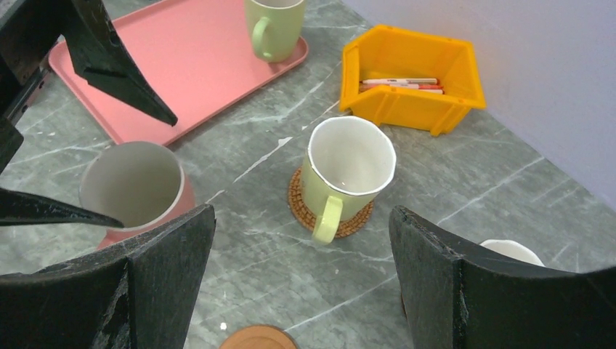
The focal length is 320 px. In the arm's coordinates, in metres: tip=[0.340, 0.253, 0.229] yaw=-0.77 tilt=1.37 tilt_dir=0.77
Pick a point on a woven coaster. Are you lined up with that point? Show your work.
Woven coaster: at (306, 222)
Spot straight below the gripper: (282, 285)
Gap right in the image ~ 0.024 m
Gap up in the image ~ 0.071 m
Image right, in the arm's axes = (cos(yaw), sin(yaw)) = (cos(-0.77), sin(-0.77)) = (0.718, -0.696)
Image up, in the arm's axes = (-sin(yaw), cos(yaw)) = (0.696, 0.718)
Move = gap right * image right + gap up * image up = 0.024 * (0.718, -0.696) + 0.071 * (0.696, 0.718) = (0.067, 0.034) m
New position = tip + move = (0.340, 0.253) + (0.067, 0.034) = (0.407, 0.287) m
Distance to move = sqrt(0.067**2 + 0.034**2) = 0.075 m
Lined up (within 0.02 m)? 0.075 >= 0.02, so no
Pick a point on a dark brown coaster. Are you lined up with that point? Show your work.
Dark brown coaster: at (259, 336)
Spot straight below the gripper: (282, 285)
Gap right in the image ~ -0.021 m
Gap up in the image ~ -0.049 m
Image right, in the arm's axes = (cos(yaw), sin(yaw)) = (cos(-0.77), sin(-0.77)) = (0.718, -0.696)
Image up, in the arm's axes = (-sin(yaw), cos(yaw)) = (0.696, 0.718)
Move = gap right * image right + gap up * image up = -0.021 * (0.718, -0.696) + (-0.049) * (0.696, 0.718) = (-0.049, -0.021) m
New position = tip + move = (0.340, 0.253) + (-0.049, -0.021) = (0.291, 0.232) m
Distance to move = sqrt((-0.049)**2 + (-0.021)**2) = 0.053 m
Lined up (within 0.02 m)? 0.053 >= 0.02, so no
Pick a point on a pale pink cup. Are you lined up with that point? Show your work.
Pale pink cup: at (135, 188)
Spot straight below the gripper: (282, 285)
Gap right in the image ~ -0.152 m
Gap up in the image ~ 0.079 m
Image right, in the arm's axes = (cos(yaw), sin(yaw)) = (cos(-0.77), sin(-0.77)) = (0.718, -0.696)
Image up, in the arm's axes = (-sin(yaw), cos(yaw)) = (0.696, 0.718)
Move = gap right * image right + gap up * image up = -0.152 * (0.718, -0.696) + 0.079 * (0.696, 0.718) = (-0.054, 0.163) m
New position = tip + move = (0.340, 0.253) + (-0.054, 0.163) = (0.286, 0.416) m
Distance to move = sqrt((-0.054)**2 + 0.163**2) = 0.172 m
Lined up (within 0.02 m)? 0.172 >= 0.02, so no
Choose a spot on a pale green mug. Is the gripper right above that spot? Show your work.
Pale green mug: at (274, 16)
Spot straight below the gripper: (282, 285)
Gap right in the image ~ -0.029 m
Gap up in the image ~ 0.301 m
Image right, in the arm's axes = (cos(yaw), sin(yaw)) = (cos(-0.77), sin(-0.77)) = (0.718, -0.696)
Image up, in the arm's axes = (-sin(yaw), cos(yaw)) = (0.696, 0.718)
Move = gap right * image right + gap up * image up = -0.029 * (0.718, -0.696) + 0.301 * (0.696, 0.718) = (0.189, 0.236) m
New position = tip + move = (0.340, 0.253) + (0.189, 0.236) = (0.529, 0.489) m
Distance to move = sqrt(0.189**2 + 0.236**2) = 0.302 m
Lined up (within 0.02 m)? 0.302 >= 0.02, so no
